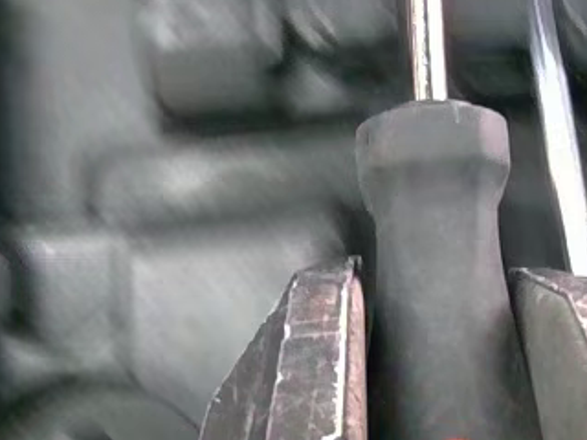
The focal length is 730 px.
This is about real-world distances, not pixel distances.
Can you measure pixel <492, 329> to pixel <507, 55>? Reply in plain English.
About 5.7cm.
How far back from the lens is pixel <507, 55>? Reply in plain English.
Its depth is about 12.4cm.
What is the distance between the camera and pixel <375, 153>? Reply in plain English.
Approximately 9.6cm.
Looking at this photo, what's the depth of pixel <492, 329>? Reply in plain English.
I'd say 8.7cm.
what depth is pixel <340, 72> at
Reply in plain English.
Around 12.2cm.
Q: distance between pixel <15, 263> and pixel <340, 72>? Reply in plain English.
I get 6.0cm.
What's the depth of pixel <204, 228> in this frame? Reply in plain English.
The depth is 11.8cm.
